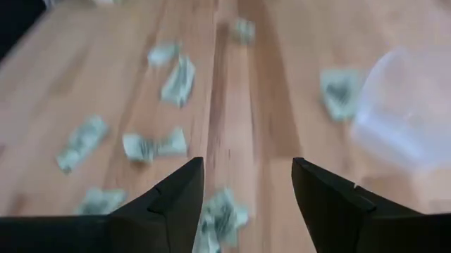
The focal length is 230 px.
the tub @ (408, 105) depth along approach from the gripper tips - 11.7 cm
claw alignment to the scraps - 7.2 cm left, 1.2 cm up
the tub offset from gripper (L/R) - 16.3 cm right
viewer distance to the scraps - 27.7 cm
